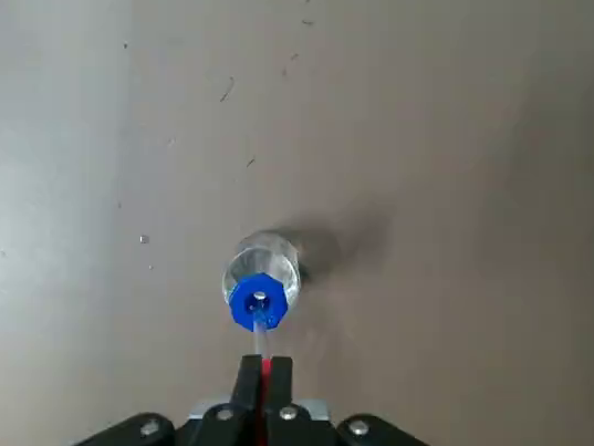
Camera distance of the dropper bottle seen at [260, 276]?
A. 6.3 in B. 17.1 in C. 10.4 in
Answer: C.
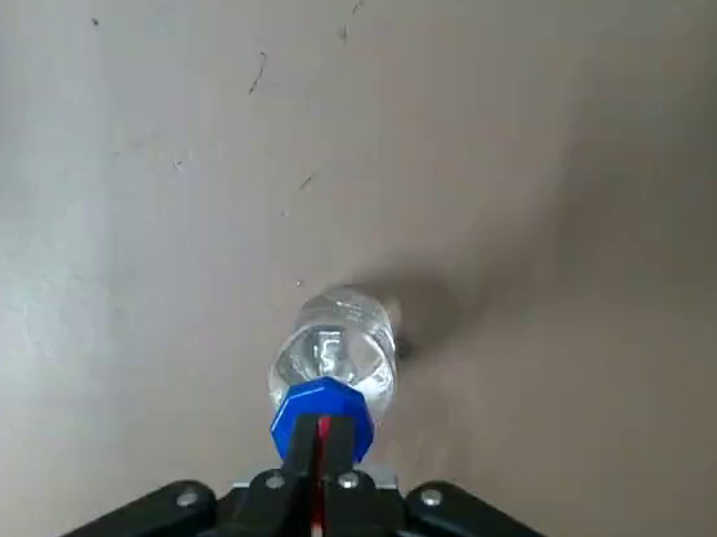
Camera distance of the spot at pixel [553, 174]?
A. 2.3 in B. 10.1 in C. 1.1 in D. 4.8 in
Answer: B.
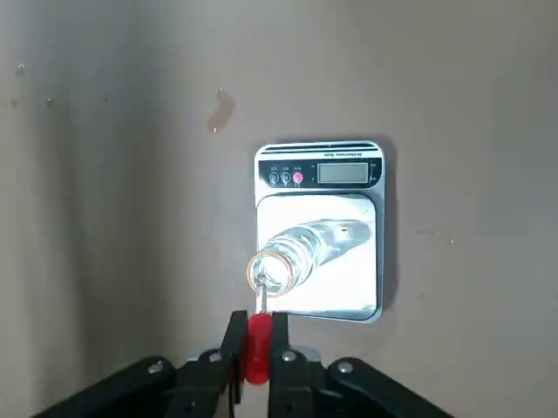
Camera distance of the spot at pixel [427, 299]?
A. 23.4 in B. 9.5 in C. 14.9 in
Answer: C.
